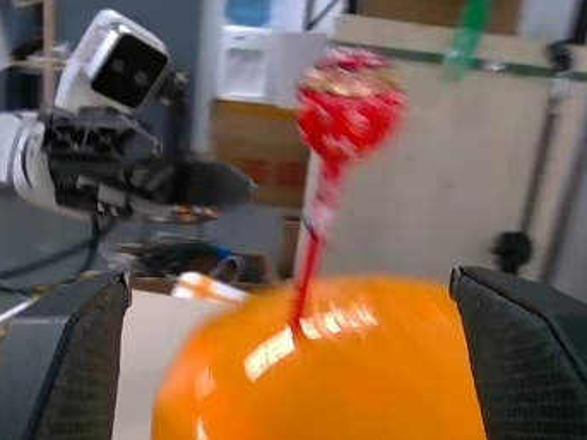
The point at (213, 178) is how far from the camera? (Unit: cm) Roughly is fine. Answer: 41 centimetres
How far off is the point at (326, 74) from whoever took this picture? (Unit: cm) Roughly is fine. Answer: 20 centimetres
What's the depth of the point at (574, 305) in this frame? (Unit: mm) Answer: 80 millimetres
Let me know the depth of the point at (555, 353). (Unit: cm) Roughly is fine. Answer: 7 centimetres
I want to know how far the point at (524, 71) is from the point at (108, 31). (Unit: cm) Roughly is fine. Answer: 77 centimetres
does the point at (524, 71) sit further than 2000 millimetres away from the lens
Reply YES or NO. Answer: NO
